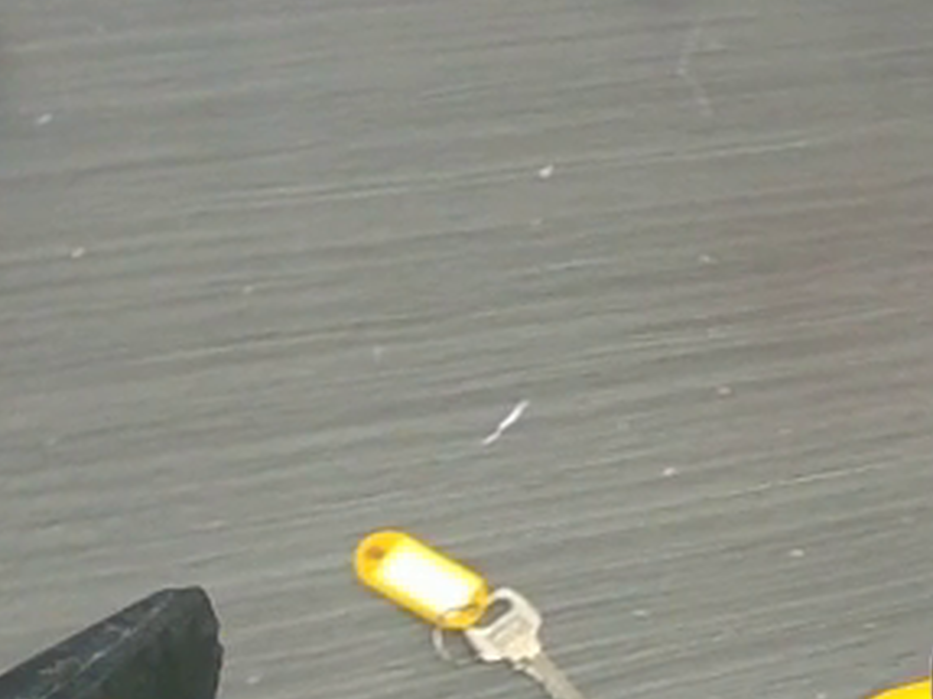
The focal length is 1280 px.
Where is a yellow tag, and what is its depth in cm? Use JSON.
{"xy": [391, 560], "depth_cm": 42.0}
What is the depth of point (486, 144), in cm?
52.3
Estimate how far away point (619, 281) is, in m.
0.495
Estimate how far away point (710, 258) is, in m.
0.506
